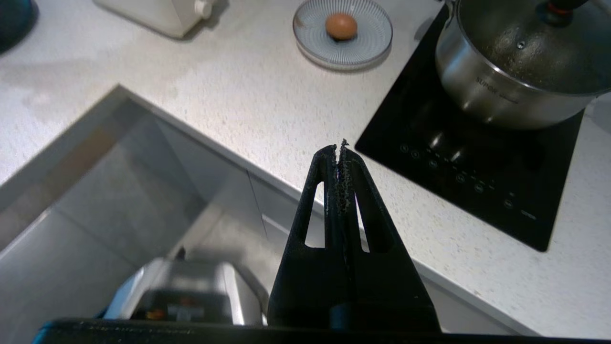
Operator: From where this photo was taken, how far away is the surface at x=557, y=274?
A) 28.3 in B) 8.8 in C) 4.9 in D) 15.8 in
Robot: D) 15.8 in
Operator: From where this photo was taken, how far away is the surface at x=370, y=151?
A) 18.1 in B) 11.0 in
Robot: A) 18.1 in
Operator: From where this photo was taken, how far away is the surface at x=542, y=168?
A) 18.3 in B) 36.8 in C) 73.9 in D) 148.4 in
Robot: A) 18.3 in
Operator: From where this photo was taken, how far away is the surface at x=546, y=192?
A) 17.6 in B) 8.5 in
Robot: A) 17.6 in
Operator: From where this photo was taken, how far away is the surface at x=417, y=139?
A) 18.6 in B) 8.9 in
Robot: A) 18.6 in
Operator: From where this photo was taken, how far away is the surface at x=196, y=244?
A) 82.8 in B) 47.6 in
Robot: B) 47.6 in
